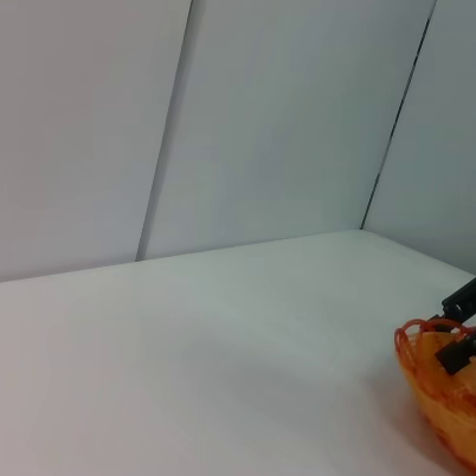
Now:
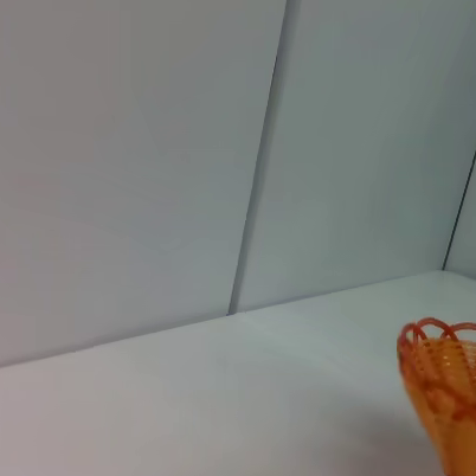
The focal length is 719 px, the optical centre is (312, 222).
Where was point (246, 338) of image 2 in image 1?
[152, 284]
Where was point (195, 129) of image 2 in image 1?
[102, 62]
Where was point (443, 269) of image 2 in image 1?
[361, 228]
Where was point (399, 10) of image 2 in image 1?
out of view
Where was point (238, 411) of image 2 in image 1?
[136, 354]
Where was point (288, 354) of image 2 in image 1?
[194, 301]
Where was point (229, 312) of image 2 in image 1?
[136, 257]
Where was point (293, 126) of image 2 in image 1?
[209, 68]
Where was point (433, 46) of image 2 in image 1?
[359, 0]
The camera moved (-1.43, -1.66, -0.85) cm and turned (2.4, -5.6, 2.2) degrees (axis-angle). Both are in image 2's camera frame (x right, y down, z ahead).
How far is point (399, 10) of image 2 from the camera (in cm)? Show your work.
Match in image 1: out of view, so can't triangulate
Estimated depth ~ 68.8 cm
